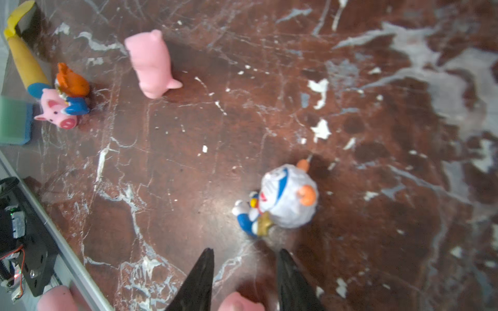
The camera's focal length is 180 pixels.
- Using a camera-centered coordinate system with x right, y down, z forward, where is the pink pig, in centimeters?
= (-6.4, -6.2, 12.2)
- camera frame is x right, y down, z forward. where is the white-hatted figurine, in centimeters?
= (2.1, 1.8, 8.1)
